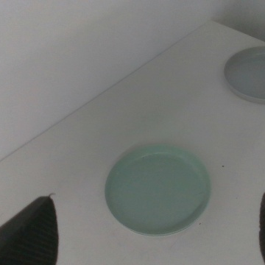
[request] Measure the width of the green bowl near <158, 188> from the image. Tell me briefly.
[reply] Around 7.3in across.
[request] If I'm looking through this camera, how far away is the green bowl near <158, 188>? Answer in a sentence.
[reply] It's roughly 23.7in from the lens.
